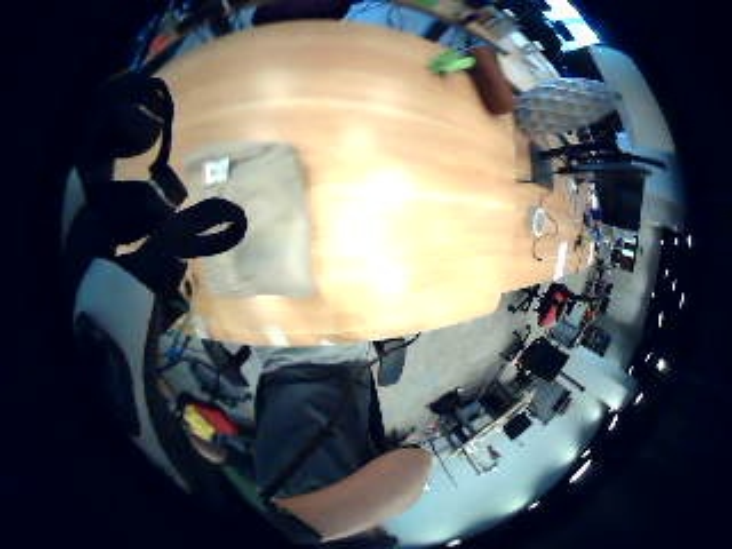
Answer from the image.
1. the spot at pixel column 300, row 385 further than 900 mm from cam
no
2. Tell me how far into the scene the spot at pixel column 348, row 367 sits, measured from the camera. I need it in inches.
around 19.7 in
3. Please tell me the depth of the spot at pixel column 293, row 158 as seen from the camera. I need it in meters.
around 0.259 m
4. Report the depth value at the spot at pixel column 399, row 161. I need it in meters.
around 0.314 m
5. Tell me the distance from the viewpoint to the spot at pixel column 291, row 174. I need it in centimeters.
around 26.2 cm
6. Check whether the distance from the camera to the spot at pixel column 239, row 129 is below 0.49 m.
yes
